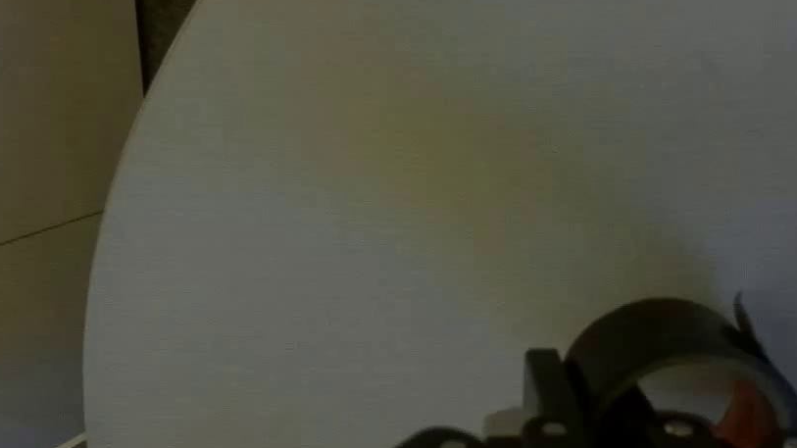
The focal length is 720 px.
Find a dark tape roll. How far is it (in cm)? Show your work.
Position in the image: (658, 334)
Edge pixels: (568, 353), (773, 367)
Size in the image = √((773 − 568)² + (367 − 353)²) = 205 px
Real size ≈ 4.3 cm
Depth = focal length × real size / size in the image = 720 × 4.3 / 205 = 15.1 cm
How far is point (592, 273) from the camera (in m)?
0.19
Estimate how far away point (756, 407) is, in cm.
15.2
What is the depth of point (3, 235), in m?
1.53
